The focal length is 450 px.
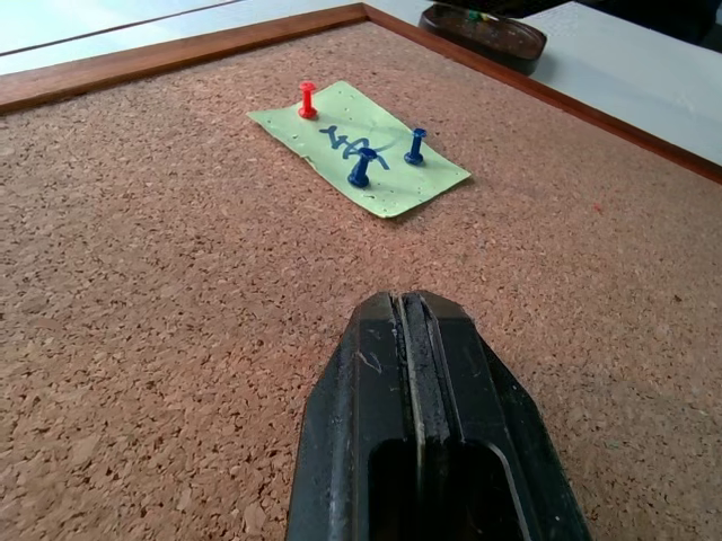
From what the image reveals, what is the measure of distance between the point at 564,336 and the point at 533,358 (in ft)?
0.051

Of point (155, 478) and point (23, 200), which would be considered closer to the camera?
point (155, 478)

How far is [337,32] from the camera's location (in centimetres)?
25.4

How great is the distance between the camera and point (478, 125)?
0.209 meters

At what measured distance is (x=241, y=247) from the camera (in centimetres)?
12.3

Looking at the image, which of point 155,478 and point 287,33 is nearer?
point 155,478

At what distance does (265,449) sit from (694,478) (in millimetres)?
101

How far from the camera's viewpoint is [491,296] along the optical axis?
0.431ft

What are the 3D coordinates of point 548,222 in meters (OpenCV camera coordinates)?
(0.070, -0.019, 0.165)

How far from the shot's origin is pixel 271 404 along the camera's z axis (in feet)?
0.310

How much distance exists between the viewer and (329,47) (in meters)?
0.235

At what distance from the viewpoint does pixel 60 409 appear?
0.276ft

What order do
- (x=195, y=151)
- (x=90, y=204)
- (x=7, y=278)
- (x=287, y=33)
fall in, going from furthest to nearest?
(x=287, y=33) > (x=195, y=151) > (x=90, y=204) > (x=7, y=278)

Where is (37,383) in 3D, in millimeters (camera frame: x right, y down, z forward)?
(-65, 22, 86)

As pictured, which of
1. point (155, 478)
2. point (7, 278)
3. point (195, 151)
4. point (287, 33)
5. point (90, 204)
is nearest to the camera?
point (155, 478)

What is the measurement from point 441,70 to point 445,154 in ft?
0.301

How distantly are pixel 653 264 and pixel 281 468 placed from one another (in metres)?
0.151

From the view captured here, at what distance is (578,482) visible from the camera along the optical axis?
0.097 metres

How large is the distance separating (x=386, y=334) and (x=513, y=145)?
0.156 m

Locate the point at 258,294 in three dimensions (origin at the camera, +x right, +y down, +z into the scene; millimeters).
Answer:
(-27, 5, 113)

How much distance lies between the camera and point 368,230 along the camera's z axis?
140mm

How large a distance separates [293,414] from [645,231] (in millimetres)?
160

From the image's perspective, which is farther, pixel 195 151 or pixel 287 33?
pixel 287 33
